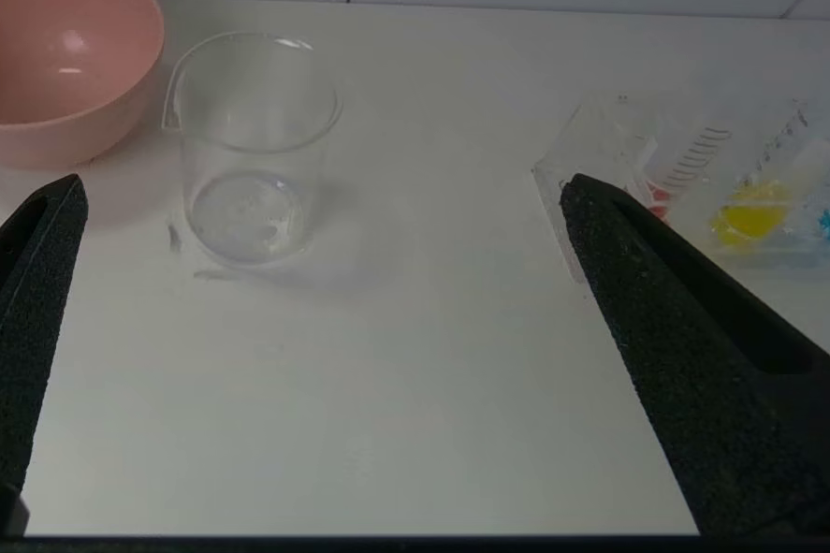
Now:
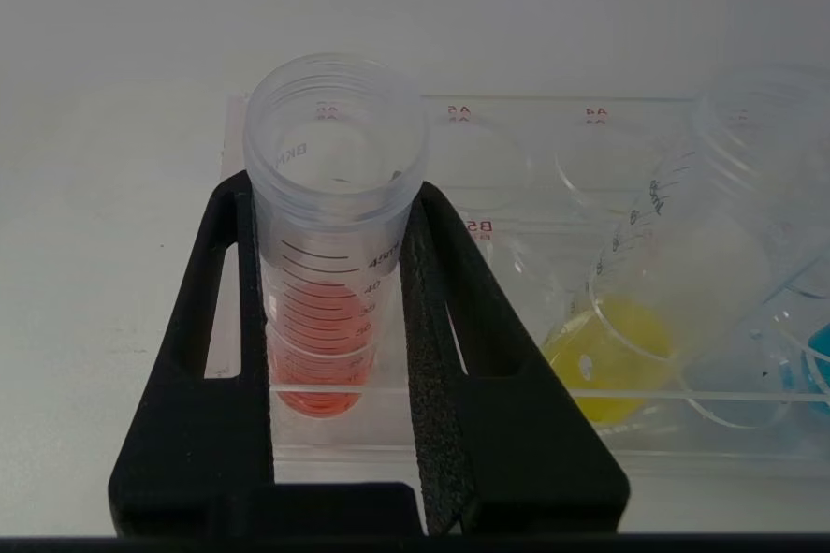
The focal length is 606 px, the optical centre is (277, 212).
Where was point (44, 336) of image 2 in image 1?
[450, 226]
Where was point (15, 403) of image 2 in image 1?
[452, 258]
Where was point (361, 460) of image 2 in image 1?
hidden
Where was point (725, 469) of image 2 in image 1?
[796, 270]
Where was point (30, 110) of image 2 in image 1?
[378, 109]
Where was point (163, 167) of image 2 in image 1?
[472, 140]
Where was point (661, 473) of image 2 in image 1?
[769, 274]
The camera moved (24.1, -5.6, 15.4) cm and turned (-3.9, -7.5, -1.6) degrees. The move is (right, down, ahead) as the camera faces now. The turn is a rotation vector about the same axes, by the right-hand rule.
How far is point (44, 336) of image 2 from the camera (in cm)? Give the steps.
Match in image 1: (450, 226)
Lens distortion: small
Corrected for the turn = (450, 226) rotated by (3.9, 7.5, 1.6) degrees = (540, 191)
Shift in x = 540 − 44 = 496 px
Pixels from centre = 540 − 277 = 263 px
Depth = (focal length × move right − pixels from centre × move ahead) ÷ shift = (606 × 24.1 − 263 × 15.4) ÷ 496 = (14604.6 − 4050.2) ÷ 496 = 10554.4 ÷ 496 = 21.3 cm
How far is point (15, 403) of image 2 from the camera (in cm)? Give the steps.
Match in image 1: (452, 258)
Lens distortion: small
Corrected for the turn = (452, 258) rotated by (3.9, 7.5, 1.6) degrees = (540, 224)
Shift in x = 540 − 15 = 525 px
Pixels from centre = 540 − 277 = 263 px
Depth = (focal length × move right − pixels from centre × move ahead) ÷ shift = (606 × 24.1 − 263 × 15.4) ÷ 525 = (14604.6 − 4050.2) ÷ 525 = 10554.4 ÷ 525 = 20.1 cm
